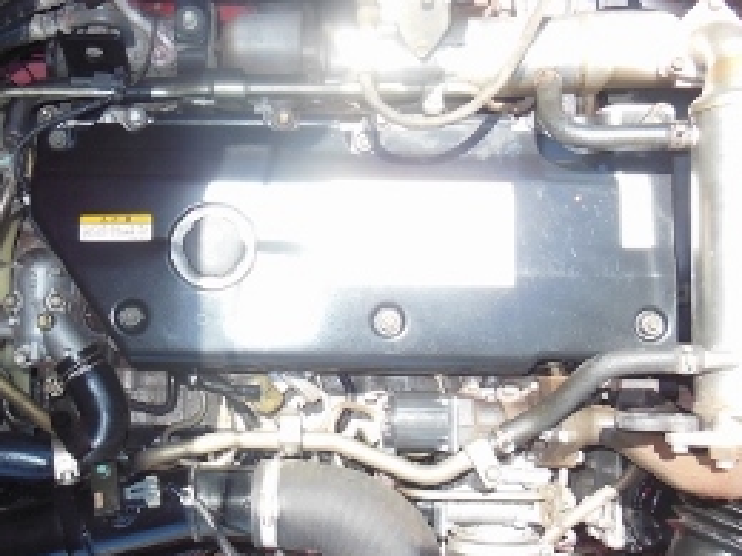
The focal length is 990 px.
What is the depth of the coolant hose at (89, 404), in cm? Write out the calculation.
Edge pixels: (92, 344), (95, 463)
Physical span ~ 13.2 cm
Span in the image = sqrt((95 - 92)**2 + (463 - 344)**2) = 119 px
Distance = focal length * physical span / span in the image = 990 * 13.2 / 119 = 109.8 cm
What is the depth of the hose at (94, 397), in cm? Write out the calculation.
Edge pixels: (92, 344), (95, 463)
Physical span ~ 13.3 cm
Span in the image = sqrt((95 - 92)**2 + (463 - 344)**2) = 119 px
Distance = focal length * physical span / span in the image = 990 * 13.3 / 119 = 110.6 cm
